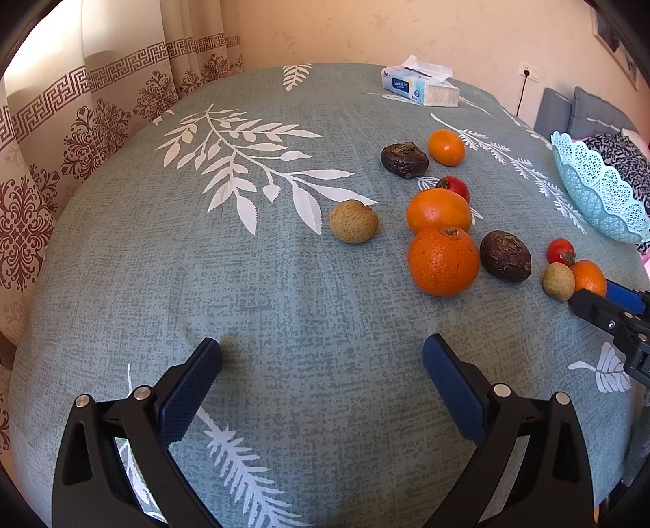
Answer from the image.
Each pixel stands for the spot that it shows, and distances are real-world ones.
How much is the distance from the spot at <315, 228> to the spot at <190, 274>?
around 8.4 centimeters
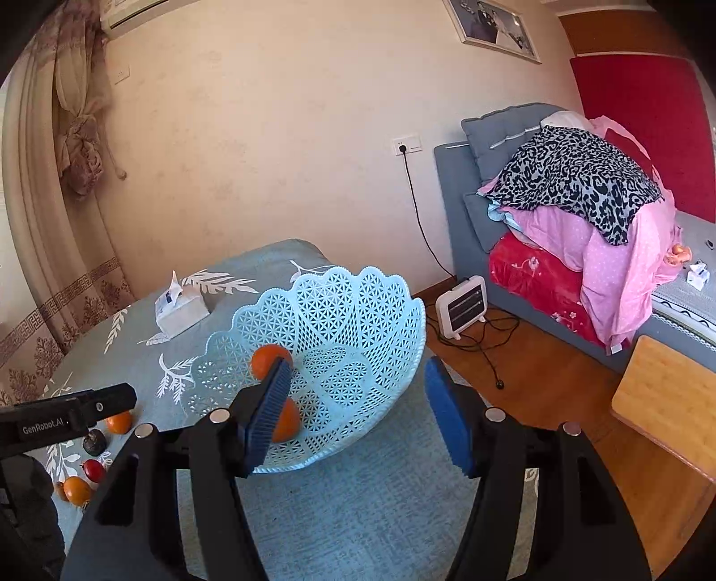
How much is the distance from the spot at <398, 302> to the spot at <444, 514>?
around 16.8 centimeters
